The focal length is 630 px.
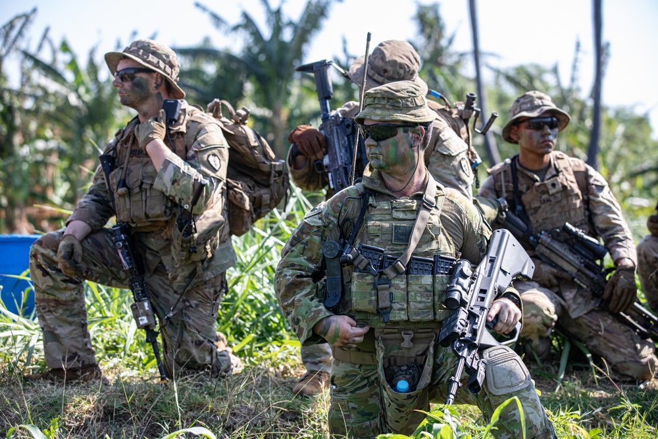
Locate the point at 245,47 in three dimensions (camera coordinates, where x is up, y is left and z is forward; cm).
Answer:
(629, 304, 2283)

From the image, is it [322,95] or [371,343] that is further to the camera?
[322,95]

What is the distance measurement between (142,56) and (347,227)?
2.31m

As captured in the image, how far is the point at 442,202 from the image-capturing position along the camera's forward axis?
3.23 meters

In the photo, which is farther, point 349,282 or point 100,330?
point 100,330

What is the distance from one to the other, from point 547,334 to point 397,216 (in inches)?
105

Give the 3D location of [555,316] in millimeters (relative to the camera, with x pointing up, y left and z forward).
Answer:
(-801, -1858, 5141)

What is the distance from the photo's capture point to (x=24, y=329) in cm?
515

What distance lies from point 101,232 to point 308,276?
2.19 meters

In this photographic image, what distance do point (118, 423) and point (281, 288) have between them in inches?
62.8

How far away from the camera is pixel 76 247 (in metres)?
4.43

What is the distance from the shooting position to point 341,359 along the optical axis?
10.8 feet

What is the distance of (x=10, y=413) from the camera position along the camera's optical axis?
12.7 ft

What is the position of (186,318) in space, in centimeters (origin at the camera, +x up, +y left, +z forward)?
(-73, 105, 461)

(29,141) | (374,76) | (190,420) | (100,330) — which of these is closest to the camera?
(190,420)

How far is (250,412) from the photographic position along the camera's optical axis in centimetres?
401

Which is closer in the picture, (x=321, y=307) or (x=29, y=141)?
(x=321, y=307)

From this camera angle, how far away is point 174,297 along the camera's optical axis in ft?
15.2

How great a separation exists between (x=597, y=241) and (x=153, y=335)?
3755mm

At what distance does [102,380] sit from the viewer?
15.0 feet

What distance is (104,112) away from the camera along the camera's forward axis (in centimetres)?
2095

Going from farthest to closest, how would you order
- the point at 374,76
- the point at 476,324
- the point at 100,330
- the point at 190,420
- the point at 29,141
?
the point at 29,141
the point at 100,330
the point at 374,76
the point at 190,420
the point at 476,324

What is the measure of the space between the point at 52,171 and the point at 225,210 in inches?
835
